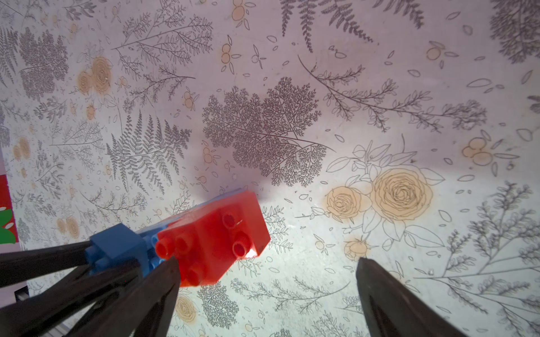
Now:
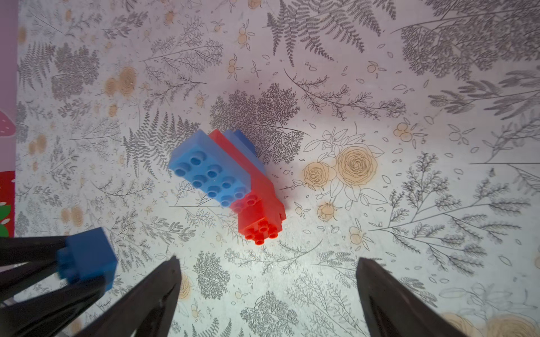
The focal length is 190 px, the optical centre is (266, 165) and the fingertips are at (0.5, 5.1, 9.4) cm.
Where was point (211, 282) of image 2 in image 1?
[218, 311]
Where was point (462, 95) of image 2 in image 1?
out of view
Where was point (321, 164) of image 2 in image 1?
[351, 190]
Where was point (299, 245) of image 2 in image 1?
[320, 284]
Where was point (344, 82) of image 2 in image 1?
[388, 76]
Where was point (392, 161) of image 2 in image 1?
[456, 192]
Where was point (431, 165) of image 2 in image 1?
[519, 201]
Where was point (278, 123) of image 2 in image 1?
[290, 134]
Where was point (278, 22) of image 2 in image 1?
out of view
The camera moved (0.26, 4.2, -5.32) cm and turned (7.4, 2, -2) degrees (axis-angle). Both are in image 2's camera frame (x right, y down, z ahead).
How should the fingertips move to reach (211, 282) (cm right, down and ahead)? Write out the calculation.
Match in image 1: (218, 311)
Lens distortion: small
Corrected for the turn = (218, 311) rotated by (-7.4, -2, 2) degrees = (198, 354)
Disparity in y = 354 − 282 = 72 px
Pixels from centre = 354 − 165 = 189 px
Depth = (focal length × move down − pixels from centre × move ahead) / disparity = (190 × 4.2 − 189 × (-5.32)) / 72 = (798 − (-1005.48)) / 72 = 1803.48 / 72 = 25.0 cm
Right of the camera ≈ -7.3 cm
Down from the camera ≈ 14.4 cm
Offset = (right, down, depth) − fingertips = (-7.3, 14.4, 25.0) − (0.5, 5.1, 9.4) = (-7.8, 9.3, 15.6) cm
Would closing now pinch that exact spot? no
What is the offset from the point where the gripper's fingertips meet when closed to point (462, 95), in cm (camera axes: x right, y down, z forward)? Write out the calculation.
Match in image 1: out of view, so can't triangulate
Depth by eye ≈ 16.5 cm
Right of the camera ≈ 17.1 cm
Down from the camera ≈ -5.7 cm
Offset = (right, down, depth) − fingertips = (17.1, -5.7, 16.5) − (0.5, 5.1, 9.4) = (16.6, -10.8, 7.1) cm
Would closing now pinch that exact spot? no
